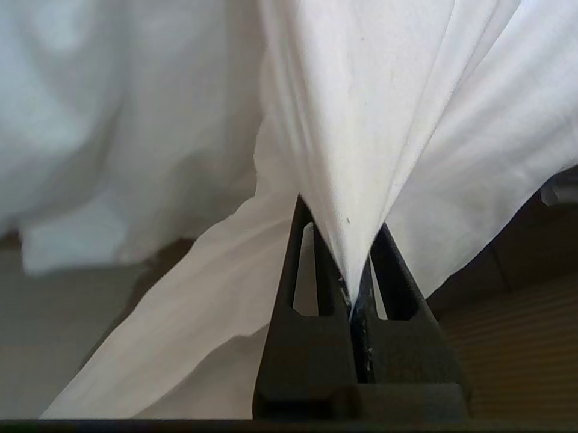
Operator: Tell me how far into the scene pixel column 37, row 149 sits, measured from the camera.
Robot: about 0.182m
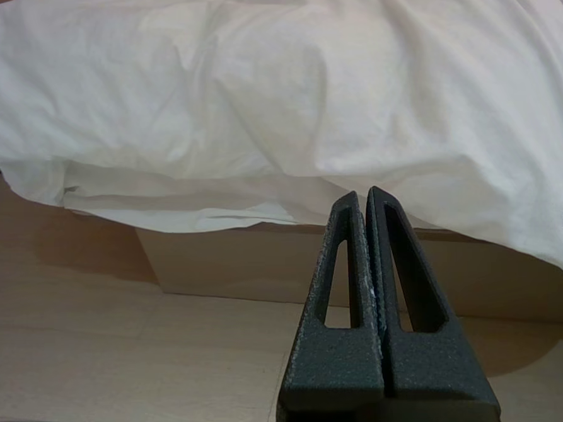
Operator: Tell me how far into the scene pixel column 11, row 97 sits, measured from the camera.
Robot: about 0.620m
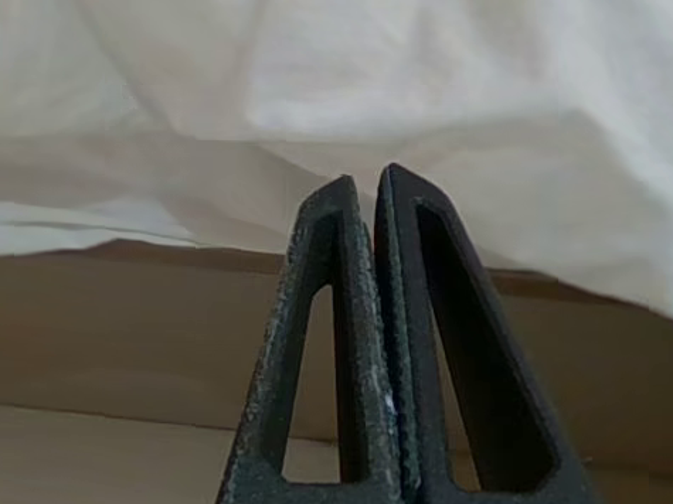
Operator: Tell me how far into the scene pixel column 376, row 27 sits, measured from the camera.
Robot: about 0.505m
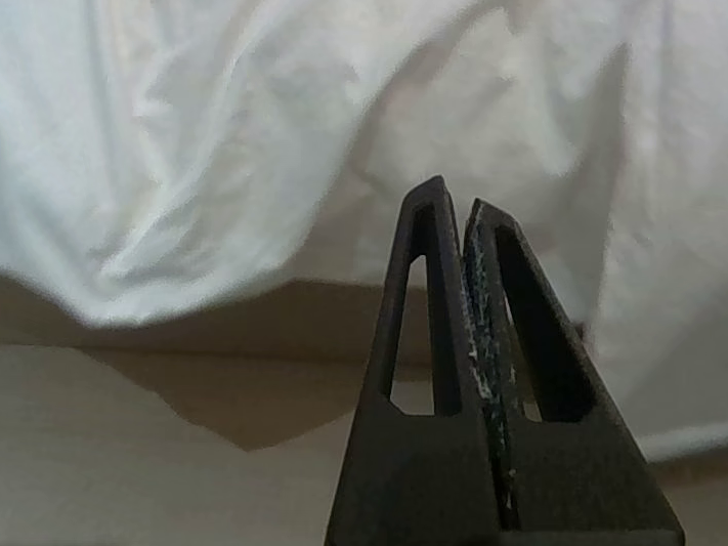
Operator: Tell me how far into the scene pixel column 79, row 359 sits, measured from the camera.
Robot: about 0.914m
